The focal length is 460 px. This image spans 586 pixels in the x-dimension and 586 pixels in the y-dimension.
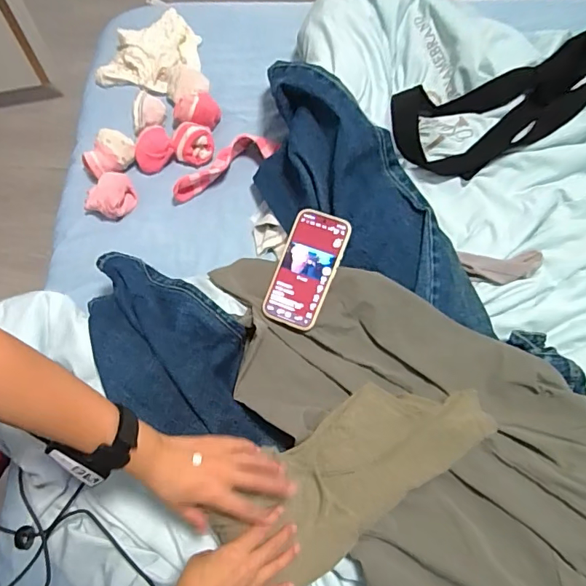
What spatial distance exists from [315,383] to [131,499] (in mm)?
299

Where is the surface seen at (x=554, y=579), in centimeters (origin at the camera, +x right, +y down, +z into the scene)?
(31.2, 34.9, 54.2)

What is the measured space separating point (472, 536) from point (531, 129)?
2.095 feet

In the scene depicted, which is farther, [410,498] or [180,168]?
[180,168]

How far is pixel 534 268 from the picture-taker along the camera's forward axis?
754 millimetres

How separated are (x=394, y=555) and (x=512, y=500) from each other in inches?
6.85

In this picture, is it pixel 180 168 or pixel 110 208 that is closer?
pixel 110 208

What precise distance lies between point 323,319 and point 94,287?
0.36m

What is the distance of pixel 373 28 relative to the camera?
2.748 feet

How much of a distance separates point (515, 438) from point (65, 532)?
62.7 cm

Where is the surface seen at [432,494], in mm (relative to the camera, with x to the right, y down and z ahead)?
(180, 268, 590)

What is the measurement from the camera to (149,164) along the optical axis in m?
0.81

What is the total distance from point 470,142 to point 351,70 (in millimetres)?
232

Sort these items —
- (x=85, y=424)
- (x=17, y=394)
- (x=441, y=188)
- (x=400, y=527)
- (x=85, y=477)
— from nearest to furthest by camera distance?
(x=17, y=394) → (x=85, y=424) → (x=85, y=477) → (x=400, y=527) → (x=441, y=188)

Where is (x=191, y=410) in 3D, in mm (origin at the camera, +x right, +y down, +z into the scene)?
(-131, 152, 561)

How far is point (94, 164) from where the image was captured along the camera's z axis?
30.74 inches

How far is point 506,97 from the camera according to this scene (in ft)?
2.85

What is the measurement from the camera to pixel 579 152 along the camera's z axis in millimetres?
841

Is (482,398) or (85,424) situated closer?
(85,424)

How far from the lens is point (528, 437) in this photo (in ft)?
2.02

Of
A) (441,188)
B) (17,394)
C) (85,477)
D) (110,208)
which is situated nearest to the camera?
(17,394)

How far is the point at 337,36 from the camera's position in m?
0.80

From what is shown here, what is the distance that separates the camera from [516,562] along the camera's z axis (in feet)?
1.81
